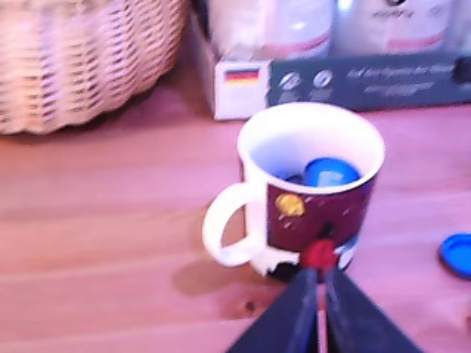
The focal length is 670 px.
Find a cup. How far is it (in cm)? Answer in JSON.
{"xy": [290, 216], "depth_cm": 35.6}
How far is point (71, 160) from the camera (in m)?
0.470
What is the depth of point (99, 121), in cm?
50.9
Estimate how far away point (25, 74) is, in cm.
44.3
